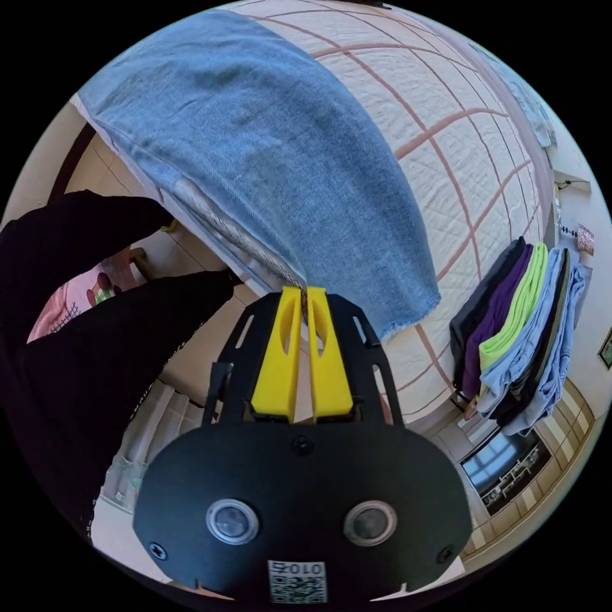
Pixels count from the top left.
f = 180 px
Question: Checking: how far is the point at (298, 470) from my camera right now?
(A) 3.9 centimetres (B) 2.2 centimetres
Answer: A

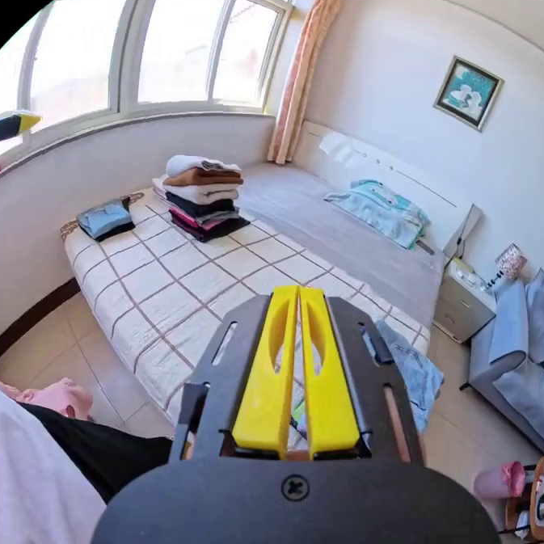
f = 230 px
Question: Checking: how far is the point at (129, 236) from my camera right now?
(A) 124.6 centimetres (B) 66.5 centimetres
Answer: A

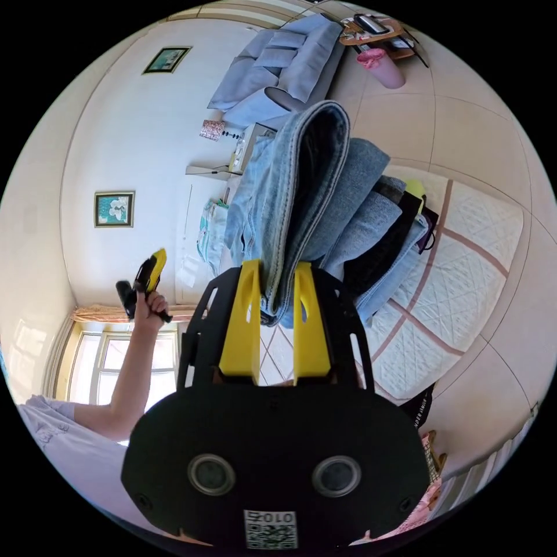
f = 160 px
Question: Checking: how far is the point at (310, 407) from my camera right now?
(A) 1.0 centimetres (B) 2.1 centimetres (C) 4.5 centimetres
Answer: C

